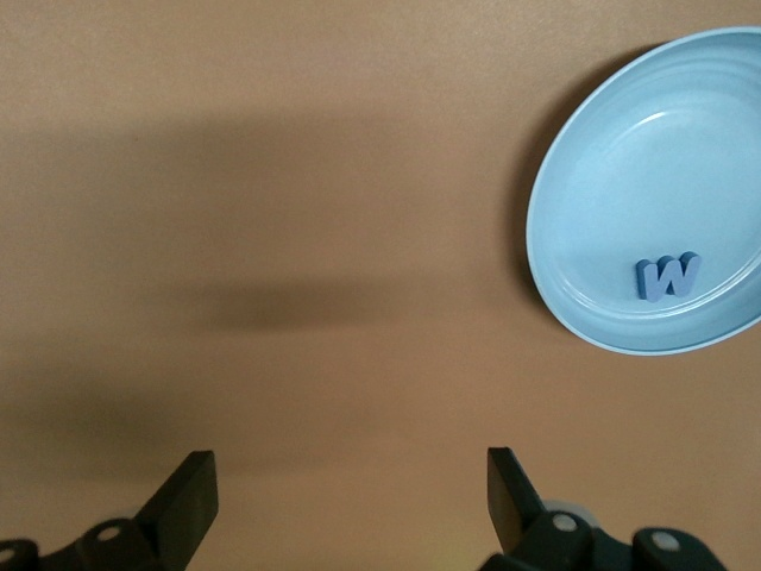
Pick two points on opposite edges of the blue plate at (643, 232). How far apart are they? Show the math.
Physical size ≈ 18.7 cm
Edges: (643, 56), (643, 353)
Apparent size = 353 − 56 = 297 px
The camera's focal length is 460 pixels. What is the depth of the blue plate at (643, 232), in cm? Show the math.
Distance from the camera = focal length × physical size ÷ apparent size = 460 × 18.7 ÷ 297 = 29.0 cm
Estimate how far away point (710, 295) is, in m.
0.313
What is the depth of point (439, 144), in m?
0.276
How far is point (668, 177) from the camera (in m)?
0.284
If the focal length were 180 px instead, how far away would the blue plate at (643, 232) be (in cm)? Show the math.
Distance from the camera = focal length × physical size ÷ apparent size = 180 × 18.7 ÷ 297 = 11.3 cm
